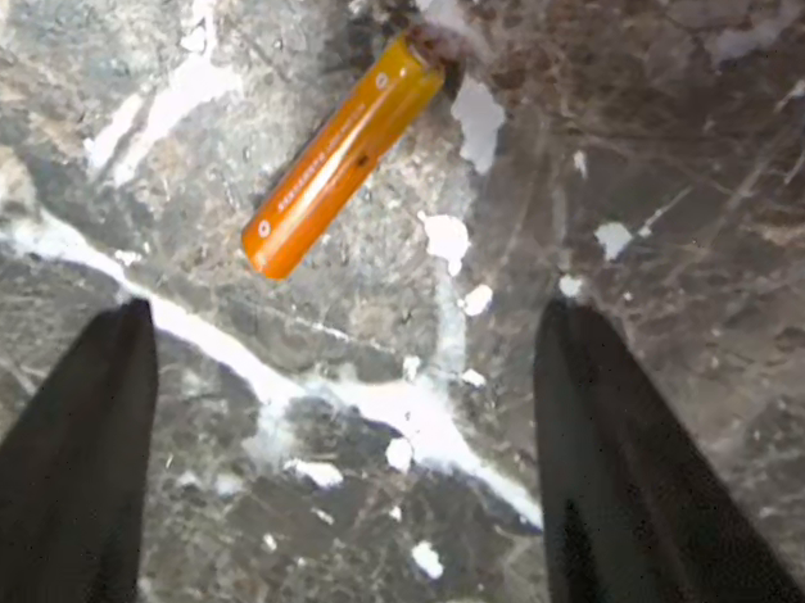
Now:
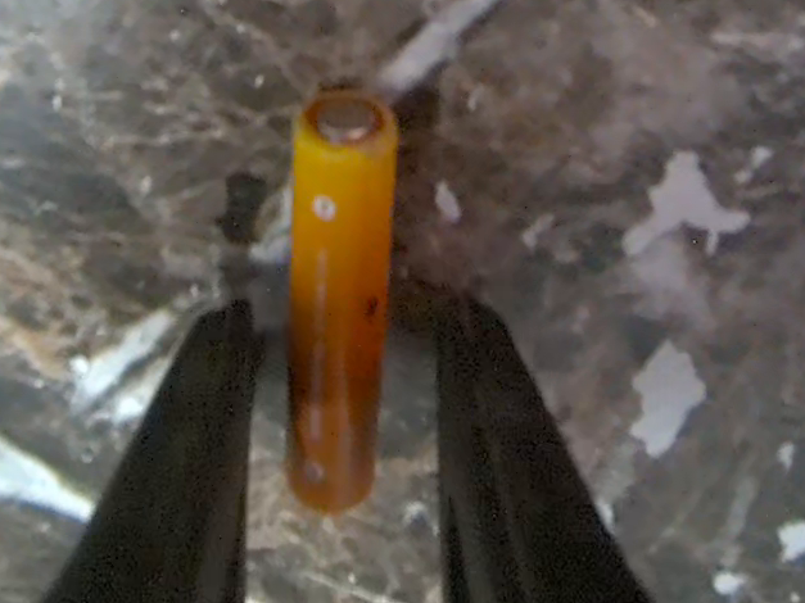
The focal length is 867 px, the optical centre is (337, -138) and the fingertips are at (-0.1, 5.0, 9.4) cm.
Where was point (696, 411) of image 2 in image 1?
[503, 131]
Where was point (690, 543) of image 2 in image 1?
[531, 250]
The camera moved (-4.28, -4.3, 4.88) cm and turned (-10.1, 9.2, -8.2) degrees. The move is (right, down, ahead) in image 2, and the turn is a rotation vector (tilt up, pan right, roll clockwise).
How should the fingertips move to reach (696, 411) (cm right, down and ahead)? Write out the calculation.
Match in image 1: (503, 131)
Lens distortion: small
Corrected for the turn = (503, 131) rotated by (10.1, -9.2, 8.2) degrees = (331, -22)
Parallax in y = -22 - 411 = -433 px
Pixels from centre = -22 - (-138) = 116 px
Depth = (focal length * move down - pixels from centre * move ahead) / parallax = (867 * (-4.3) - 116 * 4.88) / (-433) = (-3728.1 - 566.08) / (-433) = -4294.18 / (-433) = 9.9 cm
Right of the camera ≈ 4.1 cm
Down from the camera ≈ 5.9 cm
From the fingertips = (right, down, depth) - fingertips = (4.1, 5.9, 9.9) - (-0.1, 5.0, 9.4) = (4.2, 0.9, 0.5) cm
Between the fingers? maybe
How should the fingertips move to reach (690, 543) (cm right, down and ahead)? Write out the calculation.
Match in image 1: (531, 250)
Lens distortion: small
Corrected for the turn = (531, 250) rotated by (10.1, -9.2, 8.2) degrees = (340, 85)
Parallax in y = 85 - 543 = -458 px
Pixels from centre = 85 - (-138) = 223 px
Depth = (focal length * move down - pixels from centre * move ahead) / parallax = (867 * (-4.3) - 223 * 4.88) / (-458) = (-3728.1 - 1088.24) / (-458) = -4816.34 / (-458) = 10.5 cm
Right of the camera ≈ 4.3 cm
Down from the camera ≈ 7.7 cm
From the fingertips = (right, down, depth) - fingertips = (4.3, 7.7, 10.5) - (-0.1, 5.0, 9.4) = (4.4, 2.7, 1.1) cm
Between the fingers? no
